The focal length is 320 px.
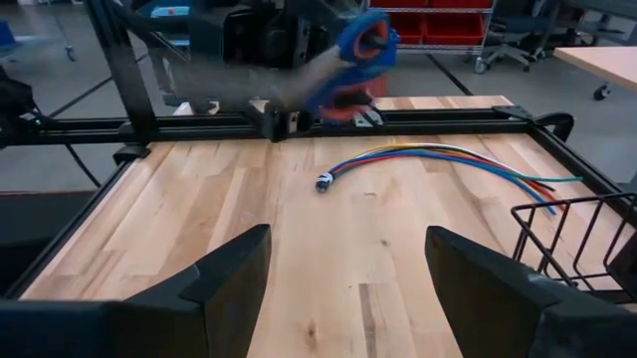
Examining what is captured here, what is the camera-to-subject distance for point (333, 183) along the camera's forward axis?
494 millimetres

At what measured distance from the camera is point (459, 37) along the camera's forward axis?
312.5cm

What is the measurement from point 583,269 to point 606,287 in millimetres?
27

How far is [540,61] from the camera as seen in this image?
350.2 centimetres

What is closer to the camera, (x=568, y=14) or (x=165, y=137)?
(x=165, y=137)

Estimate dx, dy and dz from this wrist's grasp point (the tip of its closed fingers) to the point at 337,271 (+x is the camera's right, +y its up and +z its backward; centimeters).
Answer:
(0.9, -8.4, -25.2)

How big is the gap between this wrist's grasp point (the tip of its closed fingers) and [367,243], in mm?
296

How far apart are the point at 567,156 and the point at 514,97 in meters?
2.56

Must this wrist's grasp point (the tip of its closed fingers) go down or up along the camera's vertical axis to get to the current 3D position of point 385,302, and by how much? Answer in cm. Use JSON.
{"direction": "down", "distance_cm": 10.7}

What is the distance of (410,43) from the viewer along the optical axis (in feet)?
10.46

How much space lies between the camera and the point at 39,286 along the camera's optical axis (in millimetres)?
351

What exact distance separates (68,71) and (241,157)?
3842 mm

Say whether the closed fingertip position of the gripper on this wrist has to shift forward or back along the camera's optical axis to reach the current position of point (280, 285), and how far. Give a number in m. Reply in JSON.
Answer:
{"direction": "forward", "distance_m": 0.239}

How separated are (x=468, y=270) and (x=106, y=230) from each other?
46.8 centimetres

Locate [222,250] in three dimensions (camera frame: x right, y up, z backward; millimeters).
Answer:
(-25, -18, -81)

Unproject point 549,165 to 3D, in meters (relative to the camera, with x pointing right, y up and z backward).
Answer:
(0.372, 0.024, -0.516)

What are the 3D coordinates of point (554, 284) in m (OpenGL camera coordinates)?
(0.049, -0.022, -0.066)

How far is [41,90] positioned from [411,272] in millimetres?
3711

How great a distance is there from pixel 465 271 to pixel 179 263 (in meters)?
0.36

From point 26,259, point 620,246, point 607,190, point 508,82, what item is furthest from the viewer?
point 508,82

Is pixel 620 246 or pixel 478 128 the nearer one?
pixel 620 246

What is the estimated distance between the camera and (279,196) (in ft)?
1.55

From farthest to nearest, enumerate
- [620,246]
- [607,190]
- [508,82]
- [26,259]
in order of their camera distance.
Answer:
1. [508,82]
2. [26,259]
3. [607,190]
4. [620,246]

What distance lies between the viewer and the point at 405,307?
1.068ft

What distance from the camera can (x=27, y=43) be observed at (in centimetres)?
338.3

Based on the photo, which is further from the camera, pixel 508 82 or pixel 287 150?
pixel 508 82

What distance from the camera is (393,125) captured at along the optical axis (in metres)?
0.60
